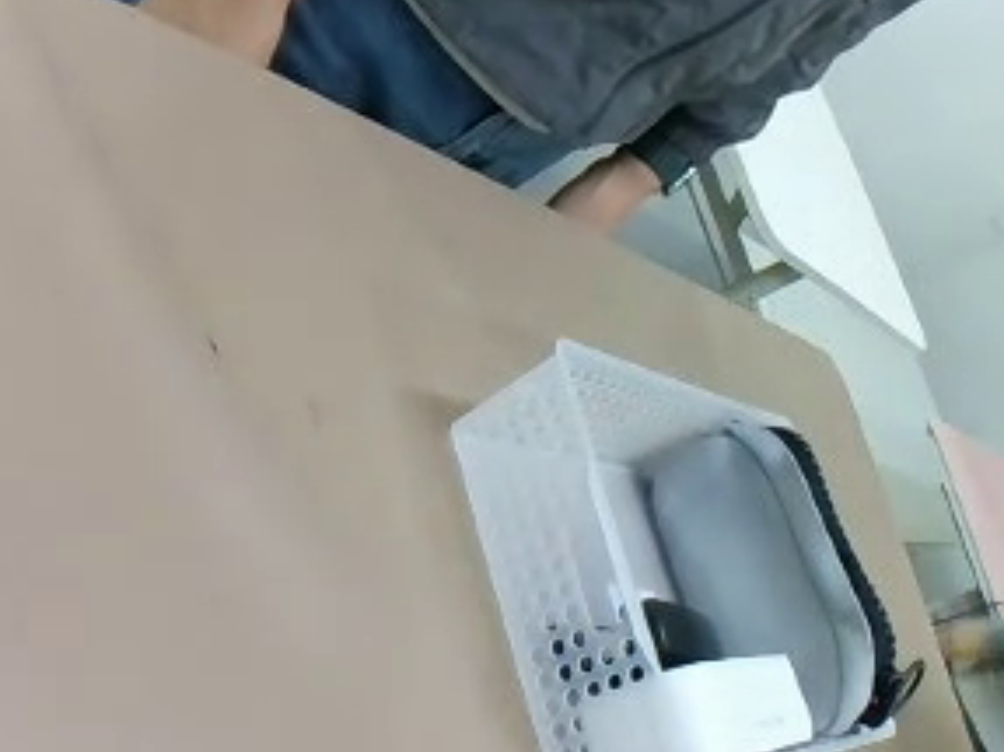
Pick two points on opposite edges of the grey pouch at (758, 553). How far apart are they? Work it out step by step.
True size ≈ 18.5 cm
Endpoints: (700, 437), (847, 727)
Size in pixels = √((847 - 700)² + (727 - 437)²) = 325 px
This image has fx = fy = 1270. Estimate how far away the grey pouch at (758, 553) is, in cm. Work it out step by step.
Distance from the camera = focal length × true size / size in pixels = 1270 × 18.5 / 325 = 72.3 cm
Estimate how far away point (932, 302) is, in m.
3.514
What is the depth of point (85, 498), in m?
0.401
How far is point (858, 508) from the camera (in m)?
1.125
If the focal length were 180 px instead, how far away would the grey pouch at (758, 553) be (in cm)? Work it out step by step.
Distance from the camera = focal length × true size / size in pixels = 180 × 18.5 / 325 = 10.2 cm
